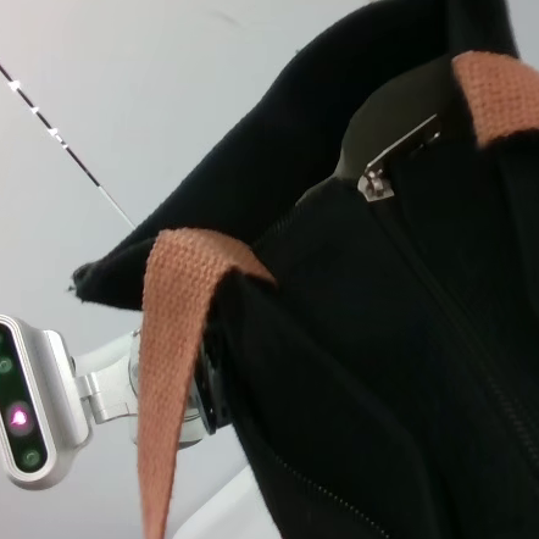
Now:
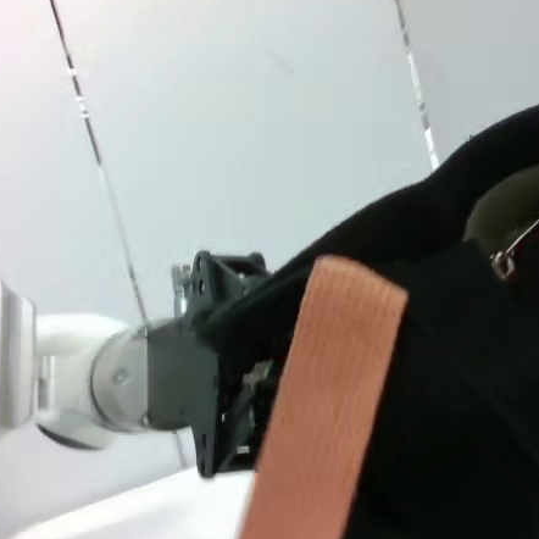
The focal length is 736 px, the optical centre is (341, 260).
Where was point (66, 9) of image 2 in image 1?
[3, 53]
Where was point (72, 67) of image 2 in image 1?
[33, 106]
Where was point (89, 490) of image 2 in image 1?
[213, 473]
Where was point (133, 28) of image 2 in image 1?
[71, 45]
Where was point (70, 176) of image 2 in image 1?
[75, 206]
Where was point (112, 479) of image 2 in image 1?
[229, 456]
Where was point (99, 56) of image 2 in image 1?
[52, 85]
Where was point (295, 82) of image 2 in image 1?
[242, 31]
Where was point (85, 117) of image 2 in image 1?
[66, 147]
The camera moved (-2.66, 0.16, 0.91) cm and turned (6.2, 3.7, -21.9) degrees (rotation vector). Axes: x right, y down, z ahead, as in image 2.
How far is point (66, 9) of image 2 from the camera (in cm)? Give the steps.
In image 1: (3, 53)
Lens distortion: small
With the camera's turn undone = (3, 53) rotated by (-6.2, -3.7, 21.9) degrees = (45, 12)
Shift in x = 45 - 66 = -21 px
Pixels from centre = 45 - 341 = -296 px
Depth = (focal length · move right - pixels from centre · move ahead) / shift = (736 · (-2.66) - (-296) · 0.91) / (-21) = (-1957.76 - (-269.36)) / (-21) = -1688.4 / (-21) = 80.4 cm
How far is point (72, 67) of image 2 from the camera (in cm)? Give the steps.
In image 1: (33, 106)
Lens distortion: small
With the camera's turn undone = (33, 106) rotated by (-6.2, -3.7, 21.9) degrees = (51, 71)
Shift in x = 51 - 72 = -21 px
Pixels from centre = 51 - 341 = -290 px
Depth = (focal length · move right - pixels from centre · move ahead) / shift = (736 · (-2.66) - (-290) · 0.91) / (-21) = (-1957.76 - (-263.9)) / (-21) = -1693.86 / (-21) = 80.7 cm
